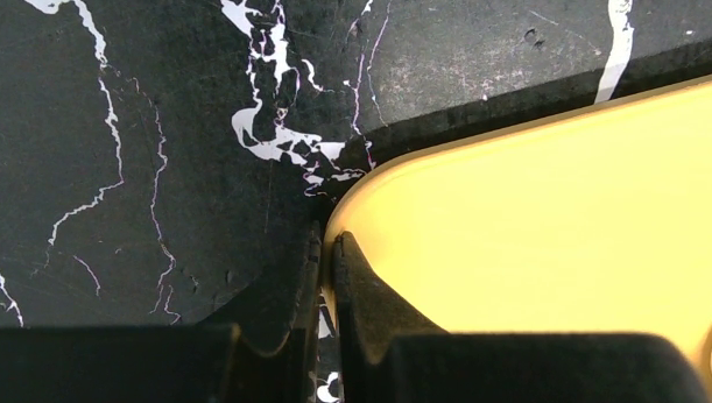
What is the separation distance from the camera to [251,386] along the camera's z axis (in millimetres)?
45

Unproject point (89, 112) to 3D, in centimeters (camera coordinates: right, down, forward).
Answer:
(-7.1, -2.4, 12.9)

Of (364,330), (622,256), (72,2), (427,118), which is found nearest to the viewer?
(364,330)

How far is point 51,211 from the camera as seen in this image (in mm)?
142

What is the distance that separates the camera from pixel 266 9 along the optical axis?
12.1cm

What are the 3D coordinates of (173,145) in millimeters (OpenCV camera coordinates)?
(-50, -16, 136)

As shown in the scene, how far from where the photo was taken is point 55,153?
0.13 meters

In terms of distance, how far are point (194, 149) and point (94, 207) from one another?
3.5cm

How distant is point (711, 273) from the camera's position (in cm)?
17.4

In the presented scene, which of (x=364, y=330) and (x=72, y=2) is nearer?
(x=364, y=330)

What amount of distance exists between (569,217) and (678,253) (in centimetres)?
4.3

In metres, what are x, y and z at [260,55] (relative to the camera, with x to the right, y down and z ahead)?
(-0.024, -0.037, 0.126)

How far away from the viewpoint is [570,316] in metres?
0.18

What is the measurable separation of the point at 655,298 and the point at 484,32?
0.11 meters

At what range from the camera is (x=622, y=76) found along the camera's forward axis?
0.455ft

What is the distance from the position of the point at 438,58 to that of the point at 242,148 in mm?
58

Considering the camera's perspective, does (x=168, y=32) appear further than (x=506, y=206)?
No

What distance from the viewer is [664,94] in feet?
0.46

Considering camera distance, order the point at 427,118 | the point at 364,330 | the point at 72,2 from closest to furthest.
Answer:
the point at 364,330
the point at 72,2
the point at 427,118

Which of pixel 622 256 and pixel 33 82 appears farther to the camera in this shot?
pixel 622 256

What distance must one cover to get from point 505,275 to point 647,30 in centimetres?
8.1

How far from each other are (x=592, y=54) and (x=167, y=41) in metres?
0.11

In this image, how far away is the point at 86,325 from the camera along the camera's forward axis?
0.16 metres
